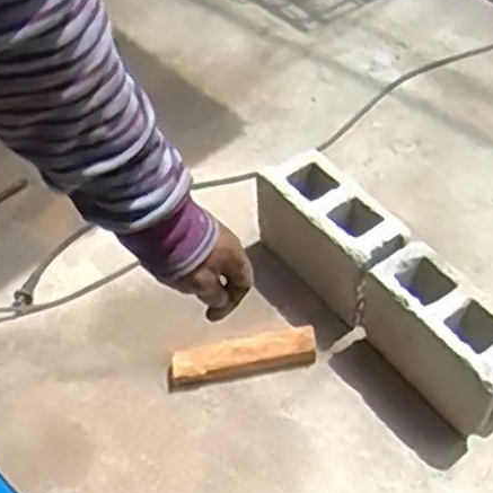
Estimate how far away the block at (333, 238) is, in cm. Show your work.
Edge pixels: (258, 176), (369, 270)
Actual span ≈ 26.0 cm
Span in the image = √((369 − 258)² + (270 − 176)²) = 145 px
Focal length ≈ 810 px
Depth = focal length × actual span / span in the image = 810 × 26.0 / 145 = 145.2 cm
